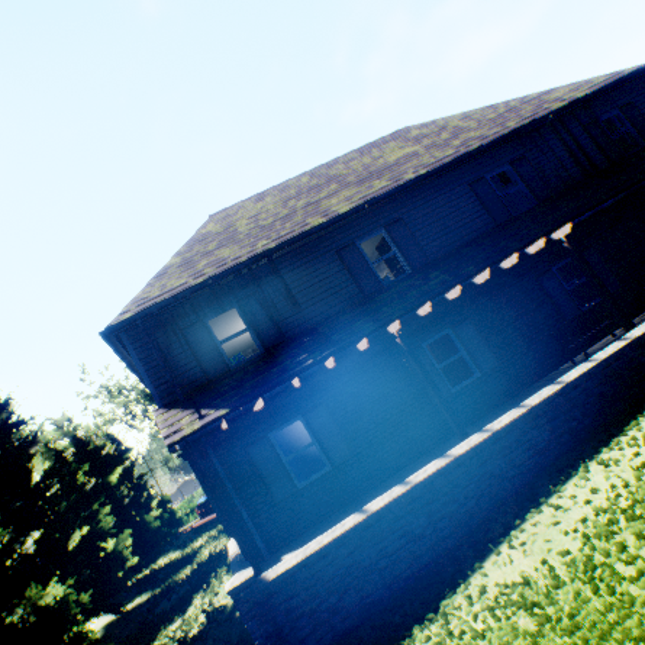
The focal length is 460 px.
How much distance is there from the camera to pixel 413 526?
272 inches

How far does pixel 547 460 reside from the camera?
769cm

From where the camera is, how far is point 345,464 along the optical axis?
39.2ft

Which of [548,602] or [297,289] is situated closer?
[548,602]

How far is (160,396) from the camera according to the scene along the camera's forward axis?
37.5ft

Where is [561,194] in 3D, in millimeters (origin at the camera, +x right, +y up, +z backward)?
(7433, 3961, -15881)

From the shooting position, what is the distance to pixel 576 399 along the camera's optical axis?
8.13m

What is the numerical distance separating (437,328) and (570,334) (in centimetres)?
362

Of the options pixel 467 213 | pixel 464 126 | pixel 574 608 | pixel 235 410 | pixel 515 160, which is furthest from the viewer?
pixel 464 126

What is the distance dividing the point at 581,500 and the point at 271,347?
793 cm

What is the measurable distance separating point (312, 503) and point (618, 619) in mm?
8103

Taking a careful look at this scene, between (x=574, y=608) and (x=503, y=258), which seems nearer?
(x=574, y=608)

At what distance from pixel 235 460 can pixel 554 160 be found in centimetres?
1399

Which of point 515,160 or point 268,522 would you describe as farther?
point 515,160

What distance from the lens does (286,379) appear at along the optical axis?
11021mm

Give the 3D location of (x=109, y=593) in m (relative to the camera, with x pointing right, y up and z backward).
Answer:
(-7.72, -9.84, -15.47)

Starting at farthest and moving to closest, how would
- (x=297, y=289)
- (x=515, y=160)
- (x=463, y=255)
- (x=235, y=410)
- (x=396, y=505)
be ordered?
1. (x=515, y=160)
2. (x=463, y=255)
3. (x=297, y=289)
4. (x=235, y=410)
5. (x=396, y=505)

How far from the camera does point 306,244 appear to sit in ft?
44.7

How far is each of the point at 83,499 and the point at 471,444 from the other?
20264 millimetres

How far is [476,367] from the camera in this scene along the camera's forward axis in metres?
13.6

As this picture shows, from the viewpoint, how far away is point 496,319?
1421 centimetres

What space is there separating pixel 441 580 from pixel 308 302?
26.8 feet

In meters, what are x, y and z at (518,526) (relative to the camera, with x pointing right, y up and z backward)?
(2.65, -2.82, -6.54)
